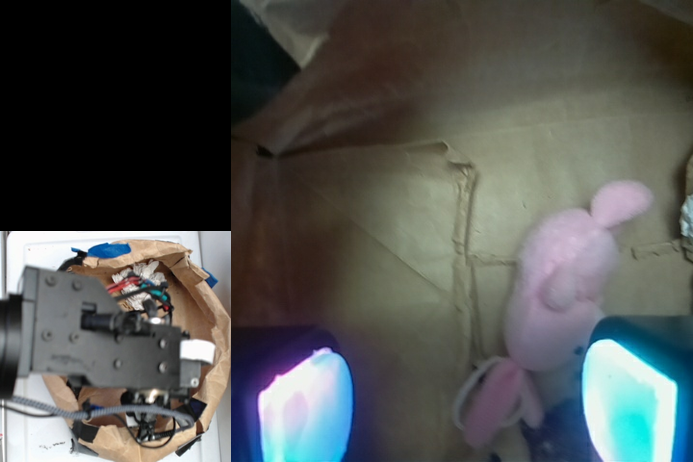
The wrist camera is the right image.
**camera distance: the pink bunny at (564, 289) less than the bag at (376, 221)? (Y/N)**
Y

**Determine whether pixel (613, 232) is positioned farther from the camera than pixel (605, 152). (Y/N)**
N

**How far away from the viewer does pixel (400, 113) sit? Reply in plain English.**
Along the camera's viewing axis, pixel (400, 113) is 14.7cm out.

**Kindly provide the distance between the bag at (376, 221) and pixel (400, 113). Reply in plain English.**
The estimated distance from pixel (400, 113) to the bag at (376, 221) is 5.2cm.

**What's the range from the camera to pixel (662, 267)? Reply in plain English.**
The picture puts pixel (662, 267) at a depth of 14.5cm.

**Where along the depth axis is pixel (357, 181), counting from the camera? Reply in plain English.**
Pixel (357, 181) lies at roughly 14.6cm from the camera.

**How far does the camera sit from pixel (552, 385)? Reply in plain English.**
Pixel (552, 385) lies at roughly 14.2cm from the camera.

